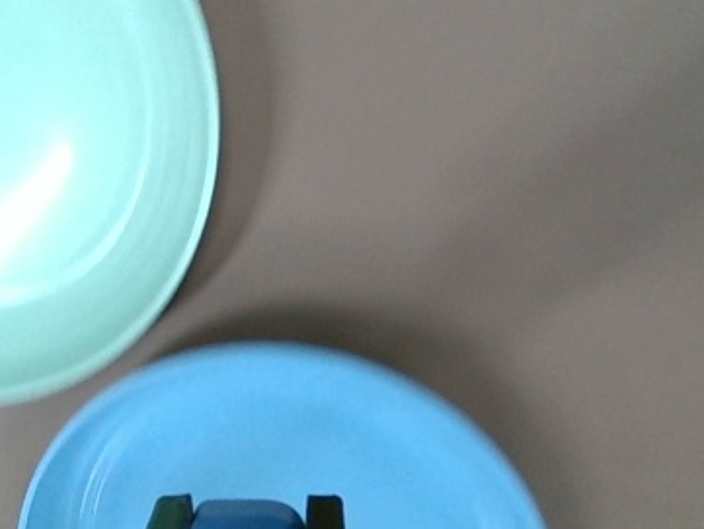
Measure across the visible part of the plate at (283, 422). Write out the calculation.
Physical size ≈ 16.6 cm
Edges: (32, 481), (523, 483)
Apparent size = √((523 - 32)² + (483 - 481)²) = 491 px
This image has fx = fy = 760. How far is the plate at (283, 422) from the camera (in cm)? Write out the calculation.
Depth = focal length · physical size / apparent size = 760 · 16.6 / 491 = 25.7 cm
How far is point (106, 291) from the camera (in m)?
0.260
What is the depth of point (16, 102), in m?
0.250
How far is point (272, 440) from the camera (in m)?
0.265
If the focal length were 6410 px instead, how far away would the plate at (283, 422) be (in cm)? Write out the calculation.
Depth = focal length · physical size / apparent size = 6410 · 16.6 / 491 = 216.7 cm
